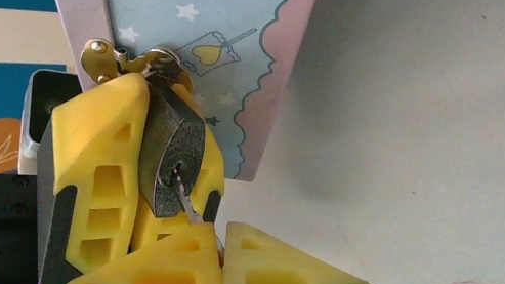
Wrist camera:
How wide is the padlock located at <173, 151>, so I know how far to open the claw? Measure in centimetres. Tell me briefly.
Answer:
Measured across, the padlock located at <173, 151> comes to 2 centimeters.
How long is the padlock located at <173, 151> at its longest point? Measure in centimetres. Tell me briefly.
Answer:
The estimate for the length of the padlock located at <173, 151> is 4 centimeters.
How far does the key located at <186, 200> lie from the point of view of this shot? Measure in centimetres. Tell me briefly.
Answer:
Along the camera's viewing axis, the key located at <186, 200> is 12 centimeters out.
